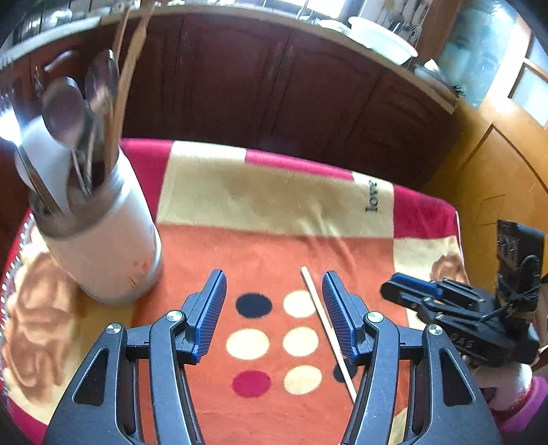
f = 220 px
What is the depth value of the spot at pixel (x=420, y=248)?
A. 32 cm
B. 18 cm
A

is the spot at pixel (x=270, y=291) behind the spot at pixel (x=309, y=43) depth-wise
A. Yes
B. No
B

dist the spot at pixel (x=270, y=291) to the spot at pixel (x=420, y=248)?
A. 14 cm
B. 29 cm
B

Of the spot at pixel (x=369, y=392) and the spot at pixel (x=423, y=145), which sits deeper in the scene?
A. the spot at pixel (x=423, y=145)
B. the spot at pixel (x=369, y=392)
A

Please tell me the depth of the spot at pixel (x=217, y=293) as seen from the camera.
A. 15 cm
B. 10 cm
B

